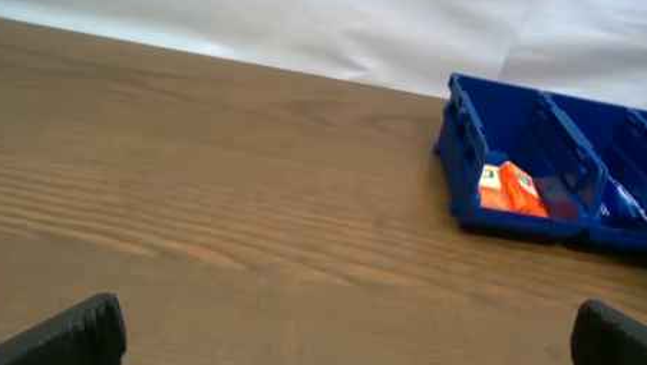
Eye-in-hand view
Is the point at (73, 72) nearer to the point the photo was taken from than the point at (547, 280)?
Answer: no
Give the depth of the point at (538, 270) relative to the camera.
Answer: approximately 37.4 centimetres
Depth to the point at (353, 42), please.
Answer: approximately 58.1 centimetres
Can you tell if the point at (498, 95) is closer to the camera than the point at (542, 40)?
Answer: yes
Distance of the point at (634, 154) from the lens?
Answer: approximately 44.8 centimetres
